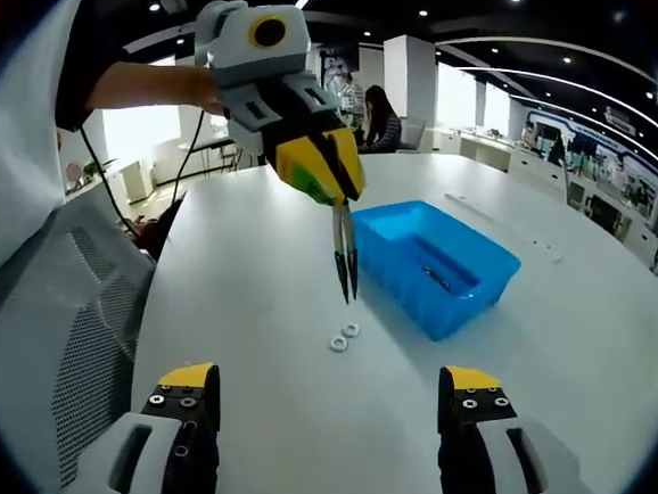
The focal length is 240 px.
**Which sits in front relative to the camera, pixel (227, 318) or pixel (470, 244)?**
pixel (227, 318)

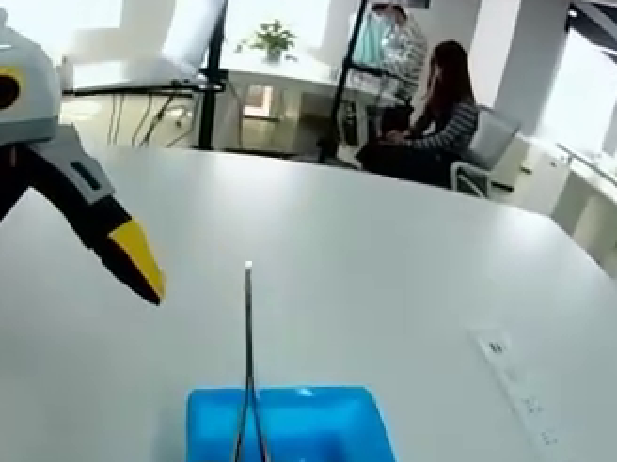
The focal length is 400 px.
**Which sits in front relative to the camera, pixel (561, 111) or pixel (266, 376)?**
pixel (266, 376)

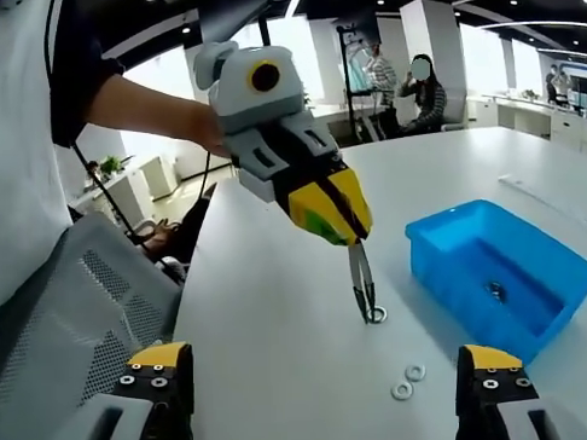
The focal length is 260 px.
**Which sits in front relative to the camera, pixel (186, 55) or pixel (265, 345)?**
pixel (265, 345)

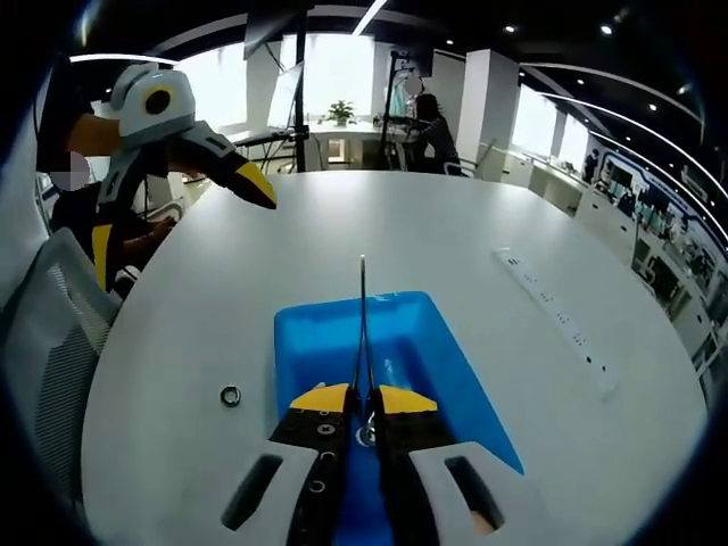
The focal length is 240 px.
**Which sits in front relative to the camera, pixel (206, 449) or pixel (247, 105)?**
pixel (206, 449)

